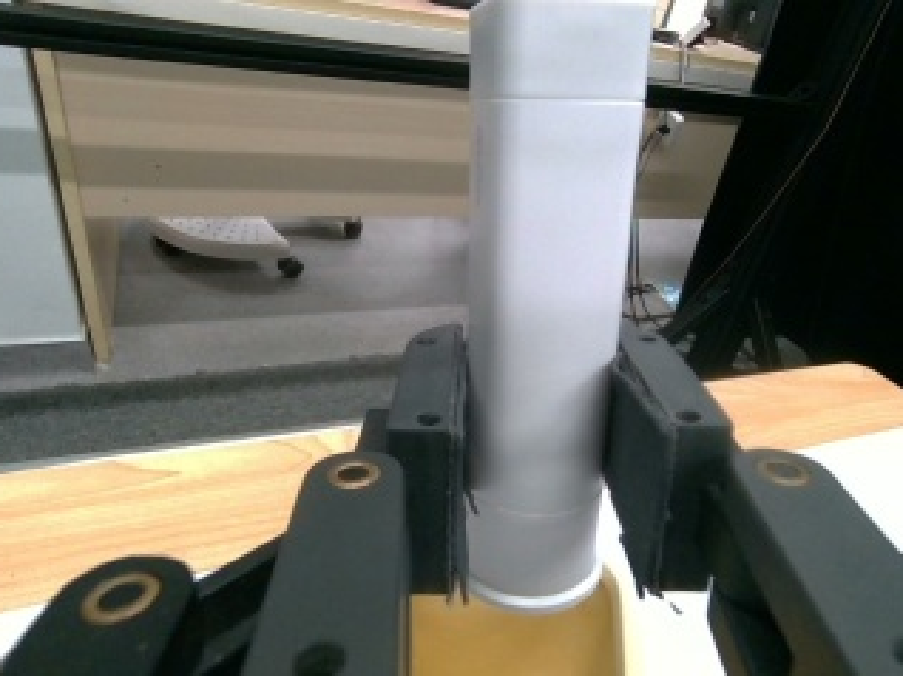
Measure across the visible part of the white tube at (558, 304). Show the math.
True span ≈ 2.2 cm
Edge pixels: (469, 303), (619, 305)
Span in the image = √((619 - 469)² + (305 - 303)²) = 150 px
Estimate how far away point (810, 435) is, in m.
0.45
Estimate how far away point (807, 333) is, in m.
1.48
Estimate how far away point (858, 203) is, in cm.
131.4
